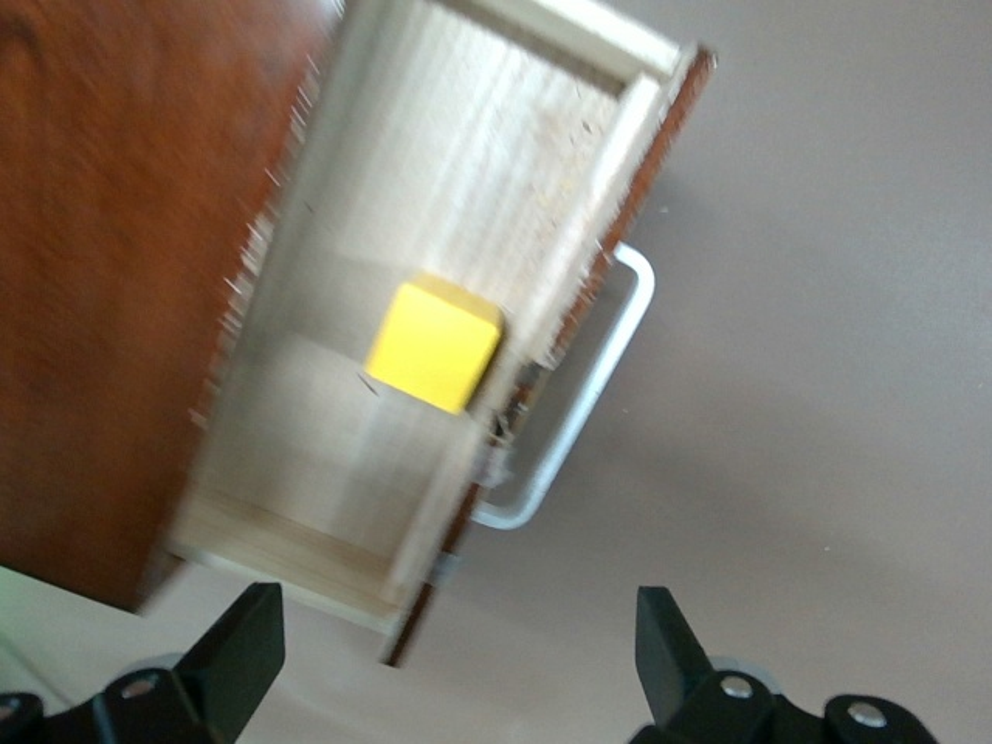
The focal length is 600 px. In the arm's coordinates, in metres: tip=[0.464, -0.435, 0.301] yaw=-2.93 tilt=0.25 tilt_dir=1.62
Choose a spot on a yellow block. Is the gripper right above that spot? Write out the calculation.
Yellow block: pixel (439, 334)
Going straight down, the gripper lands at: (489, 419)
Gap right in the image ≈ -0.023 m
Gap up in the image ≈ 0.041 m
Image right, in the arm's axes = (cos(yaw), sin(yaw)) = (cos(-2.93), sin(-2.93)) = (-0.978, -0.210)
Image up, in the arm's axes = (-sin(yaw), cos(yaw)) = (0.210, -0.978)
Move = gap right × image right + gap up × image up = -0.023 × (-0.978, -0.210) + 0.041 × (0.210, -0.978) = (0.031, -0.035) m
Goal = tip + move = (0.464, -0.435) + (0.031, -0.035) = (0.495, -0.470) m
Length of the move = √(0.031² + (-0.035)²) = 0.047 m
Lined up (within 0.02 m)? 0.047 ≥ 0.02, so no
